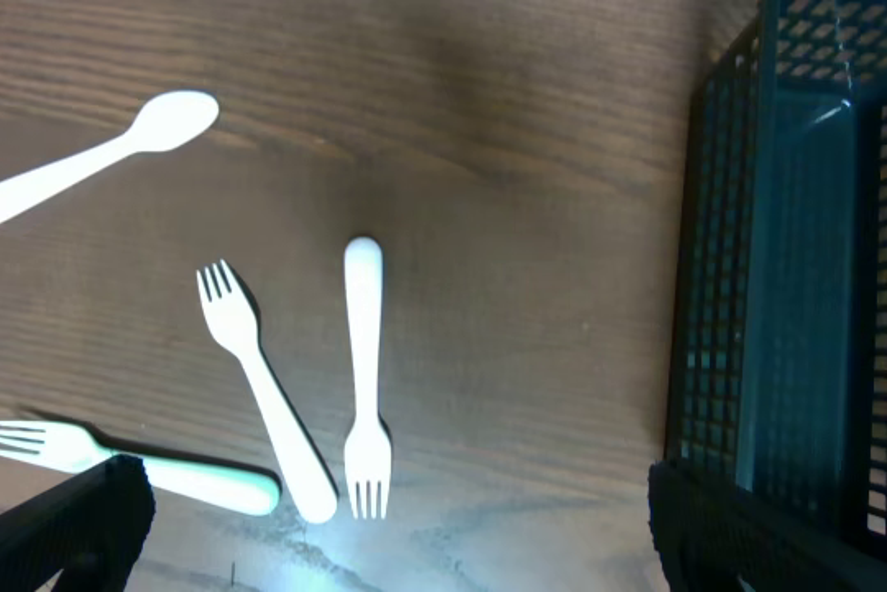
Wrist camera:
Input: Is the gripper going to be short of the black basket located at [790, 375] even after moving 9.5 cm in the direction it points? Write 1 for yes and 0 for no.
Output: 1
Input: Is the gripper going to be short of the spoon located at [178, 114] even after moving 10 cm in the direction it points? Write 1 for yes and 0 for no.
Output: 1
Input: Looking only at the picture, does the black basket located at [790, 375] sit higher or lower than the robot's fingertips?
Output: In the picture, the black basket located at [790, 375] appears higher than the robot's fingertips.
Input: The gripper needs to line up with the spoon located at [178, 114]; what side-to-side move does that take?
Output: Best guess: 5.1 in to the left.
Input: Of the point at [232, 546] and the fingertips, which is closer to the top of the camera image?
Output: The fingertips are closer to the top edge than the point at [232, 546].
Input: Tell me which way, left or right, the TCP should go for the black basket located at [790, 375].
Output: Right, no doubt.
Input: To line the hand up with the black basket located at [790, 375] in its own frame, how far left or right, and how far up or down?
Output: It's 9.2 in to the right and 4.2 in down.
